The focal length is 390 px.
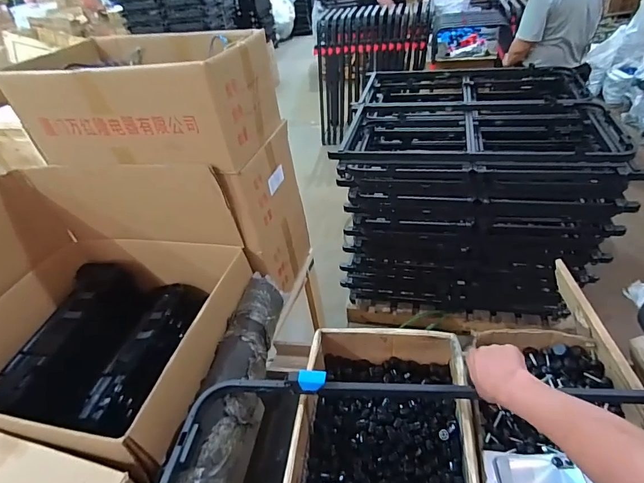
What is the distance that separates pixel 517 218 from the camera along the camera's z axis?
145.5 centimetres

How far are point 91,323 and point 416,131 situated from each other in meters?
1.50

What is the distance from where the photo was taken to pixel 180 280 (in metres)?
1.28

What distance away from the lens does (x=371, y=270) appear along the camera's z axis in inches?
77.22

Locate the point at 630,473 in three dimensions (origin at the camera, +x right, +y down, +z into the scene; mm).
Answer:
(311, 234, 367)

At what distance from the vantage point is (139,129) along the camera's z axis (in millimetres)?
939

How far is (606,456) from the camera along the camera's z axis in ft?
1.31

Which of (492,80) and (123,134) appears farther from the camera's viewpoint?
(492,80)

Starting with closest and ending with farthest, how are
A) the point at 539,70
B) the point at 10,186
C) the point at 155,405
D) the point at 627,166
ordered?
1. the point at 155,405
2. the point at 10,186
3. the point at 627,166
4. the point at 539,70

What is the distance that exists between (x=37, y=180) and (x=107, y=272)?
300mm

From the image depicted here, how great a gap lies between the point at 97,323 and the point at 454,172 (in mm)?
1208

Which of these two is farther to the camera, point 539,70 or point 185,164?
point 539,70

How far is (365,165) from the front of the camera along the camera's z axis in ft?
4.85

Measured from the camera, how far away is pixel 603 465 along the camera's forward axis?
0.40m

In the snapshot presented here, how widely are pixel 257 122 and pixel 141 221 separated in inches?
18.04

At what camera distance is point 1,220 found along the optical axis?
3.623 feet

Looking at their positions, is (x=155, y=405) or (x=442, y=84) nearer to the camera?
(x=155, y=405)

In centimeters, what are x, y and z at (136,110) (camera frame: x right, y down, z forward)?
(-40.5, -29.0, 90.3)

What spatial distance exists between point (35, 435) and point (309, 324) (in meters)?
0.90

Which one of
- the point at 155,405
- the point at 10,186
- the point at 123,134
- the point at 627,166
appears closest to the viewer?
the point at 155,405

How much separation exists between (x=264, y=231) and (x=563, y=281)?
814 mm

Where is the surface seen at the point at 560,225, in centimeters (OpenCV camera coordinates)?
(112.8, -7.5, 174.6)

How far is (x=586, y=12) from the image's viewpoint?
74.44 inches
